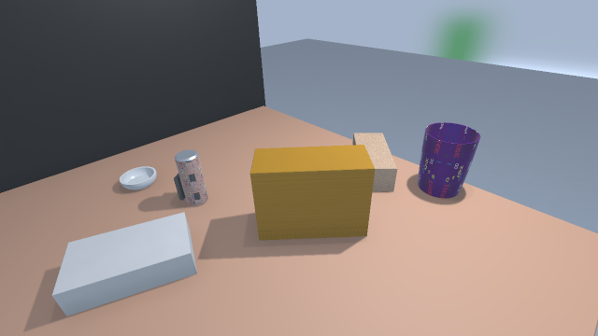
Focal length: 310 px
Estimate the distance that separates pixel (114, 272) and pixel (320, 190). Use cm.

38.3

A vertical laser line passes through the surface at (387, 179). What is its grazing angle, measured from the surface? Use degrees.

0

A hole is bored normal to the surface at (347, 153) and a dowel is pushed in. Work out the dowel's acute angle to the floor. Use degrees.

90

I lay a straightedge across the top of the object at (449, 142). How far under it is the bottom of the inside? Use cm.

15.2

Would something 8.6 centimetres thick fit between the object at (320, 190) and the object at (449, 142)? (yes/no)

Yes

